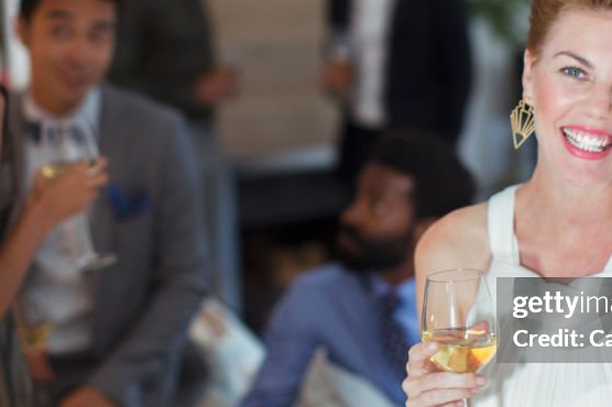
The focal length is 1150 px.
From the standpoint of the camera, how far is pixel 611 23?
3.97 feet

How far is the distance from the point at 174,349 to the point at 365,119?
1.67 meters

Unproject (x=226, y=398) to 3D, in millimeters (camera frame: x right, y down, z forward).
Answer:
(-170, 419, 2482)

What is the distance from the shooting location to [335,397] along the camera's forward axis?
6.91 feet

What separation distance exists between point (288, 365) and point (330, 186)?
7.84 ft

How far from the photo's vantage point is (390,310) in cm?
220

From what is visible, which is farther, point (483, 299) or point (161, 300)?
point (161, 300)

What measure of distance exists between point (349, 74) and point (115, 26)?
1.15m

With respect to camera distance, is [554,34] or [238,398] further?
[238,398]

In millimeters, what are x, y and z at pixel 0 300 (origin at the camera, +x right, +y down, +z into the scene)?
(-390, 125, 1502)

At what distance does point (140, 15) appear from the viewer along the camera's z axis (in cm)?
357

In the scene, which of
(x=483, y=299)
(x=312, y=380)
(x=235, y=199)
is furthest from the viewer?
(x=235, y=199)

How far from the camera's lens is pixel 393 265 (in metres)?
2.28

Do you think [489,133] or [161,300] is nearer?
[161,300]

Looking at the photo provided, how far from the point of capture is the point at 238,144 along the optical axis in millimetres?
4485

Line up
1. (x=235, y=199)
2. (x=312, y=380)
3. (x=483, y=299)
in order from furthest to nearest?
(x=235, y=199), (x=312, y=380), (x=483, y=299)

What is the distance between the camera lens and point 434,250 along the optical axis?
54.3 inches

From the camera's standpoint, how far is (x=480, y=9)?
4736mm

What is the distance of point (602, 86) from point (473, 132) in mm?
3828

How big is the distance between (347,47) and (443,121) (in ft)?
2.24

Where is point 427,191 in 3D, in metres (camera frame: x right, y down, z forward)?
(0.24, -0.02, 2.26)

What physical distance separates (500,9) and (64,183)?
3.37m

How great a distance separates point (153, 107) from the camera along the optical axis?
2.33 metres
